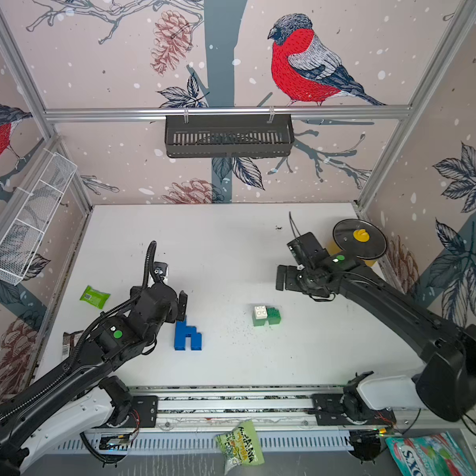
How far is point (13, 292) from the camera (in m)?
0.832
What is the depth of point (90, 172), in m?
1.161
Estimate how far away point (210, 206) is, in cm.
130.0
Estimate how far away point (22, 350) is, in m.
0.857
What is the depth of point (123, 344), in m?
0.515
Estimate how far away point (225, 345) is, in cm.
86.2
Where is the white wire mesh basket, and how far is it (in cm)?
(9, 263), 72.9 cm
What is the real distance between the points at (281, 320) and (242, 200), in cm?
55.4
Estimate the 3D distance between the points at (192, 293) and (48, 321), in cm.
49.3
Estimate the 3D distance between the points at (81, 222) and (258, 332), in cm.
86.0
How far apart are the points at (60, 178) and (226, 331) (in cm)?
83.1
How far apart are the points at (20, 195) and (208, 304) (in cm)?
62.5
